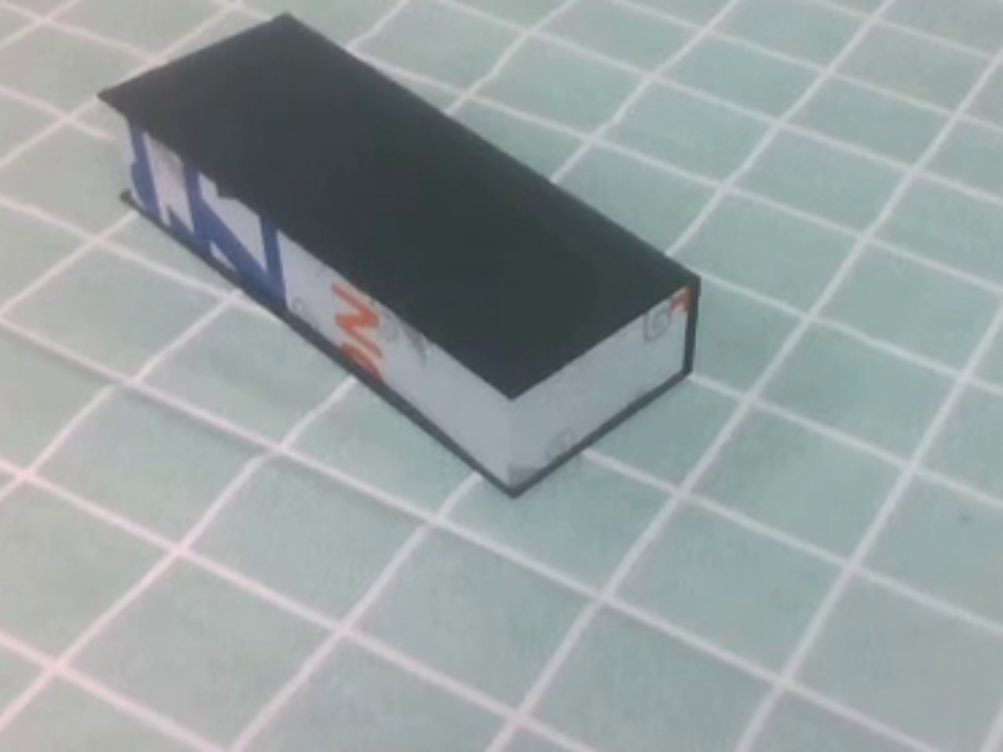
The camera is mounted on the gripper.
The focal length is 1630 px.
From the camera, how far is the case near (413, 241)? 428mm
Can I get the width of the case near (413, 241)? 73mm
